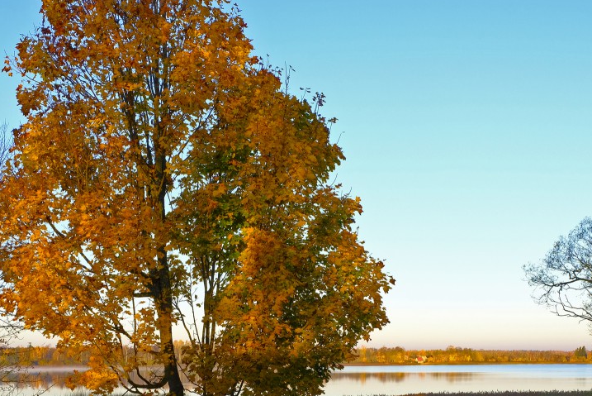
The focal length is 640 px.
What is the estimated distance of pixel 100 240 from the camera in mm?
8737

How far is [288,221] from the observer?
9.56 m

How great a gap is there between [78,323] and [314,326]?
336 cm

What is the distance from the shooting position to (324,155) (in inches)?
410

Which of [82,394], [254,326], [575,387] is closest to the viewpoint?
[254,326]

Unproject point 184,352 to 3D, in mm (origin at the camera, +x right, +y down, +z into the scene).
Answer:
(-1640, 2270, 9247)

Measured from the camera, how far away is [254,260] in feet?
29.1

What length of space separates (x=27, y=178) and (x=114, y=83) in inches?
76.2

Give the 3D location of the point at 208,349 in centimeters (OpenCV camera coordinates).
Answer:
(-128, 221, 921)

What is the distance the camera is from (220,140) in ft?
31.8

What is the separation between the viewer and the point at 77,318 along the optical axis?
8892mm

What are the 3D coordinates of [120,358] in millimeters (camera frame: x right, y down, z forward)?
(-2561, 2331, 9141)

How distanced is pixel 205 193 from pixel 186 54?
6.77 feet

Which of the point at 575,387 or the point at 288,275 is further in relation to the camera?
the point at 575,387

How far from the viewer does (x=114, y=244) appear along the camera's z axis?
28.4 feet

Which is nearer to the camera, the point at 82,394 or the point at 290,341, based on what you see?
the point at 290,341

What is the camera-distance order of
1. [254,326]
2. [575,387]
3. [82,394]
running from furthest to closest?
[575,387]
[82,394]
[254,326]

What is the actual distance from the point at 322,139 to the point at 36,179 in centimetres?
441

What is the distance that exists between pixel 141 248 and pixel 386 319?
3.72 metres

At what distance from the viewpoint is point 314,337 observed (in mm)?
9176

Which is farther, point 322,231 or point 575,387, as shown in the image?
point 575,387

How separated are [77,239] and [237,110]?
3.11 meters

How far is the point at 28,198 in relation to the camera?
9.11m
